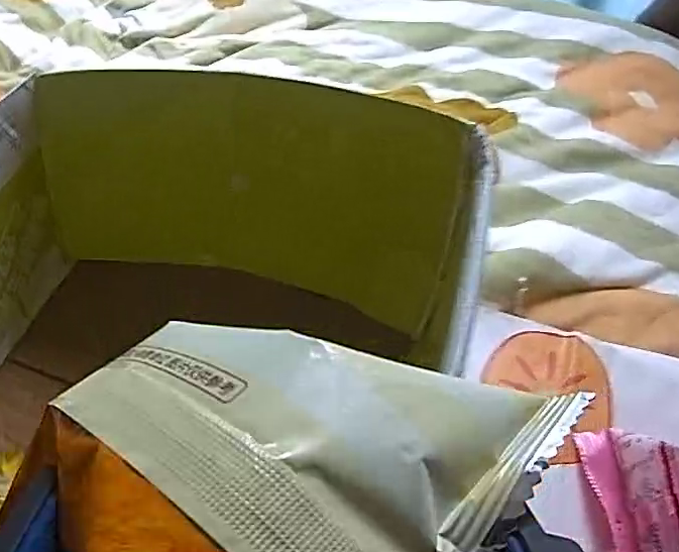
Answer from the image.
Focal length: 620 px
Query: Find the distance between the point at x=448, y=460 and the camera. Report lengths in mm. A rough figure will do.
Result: 95 mm
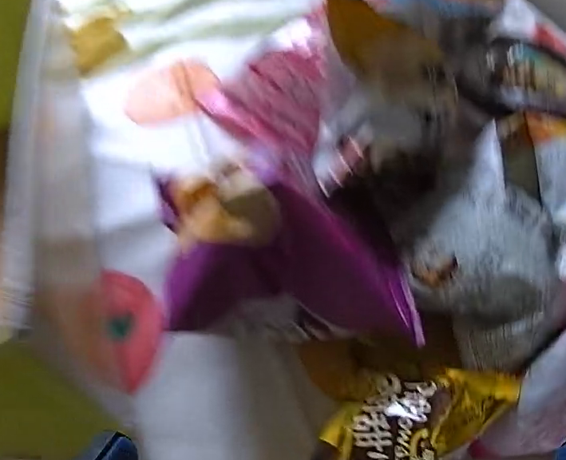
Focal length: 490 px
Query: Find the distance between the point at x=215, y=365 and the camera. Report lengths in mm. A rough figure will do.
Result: 282 mm
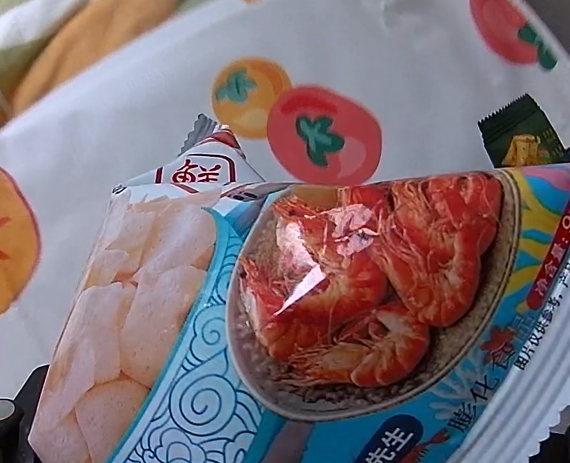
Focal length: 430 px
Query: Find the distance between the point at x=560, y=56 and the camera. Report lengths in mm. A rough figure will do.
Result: 257 mm
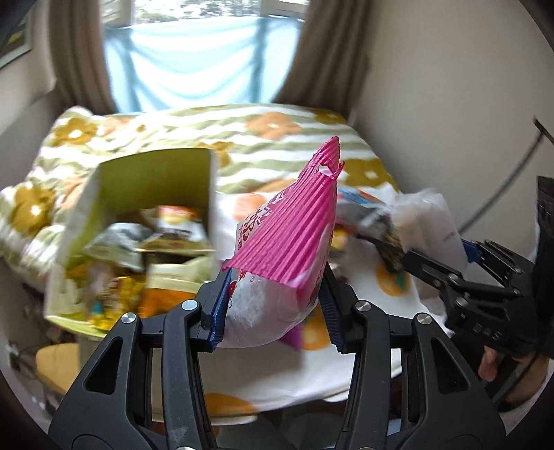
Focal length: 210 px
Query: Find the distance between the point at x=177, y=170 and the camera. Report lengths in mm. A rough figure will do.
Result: 426 mm
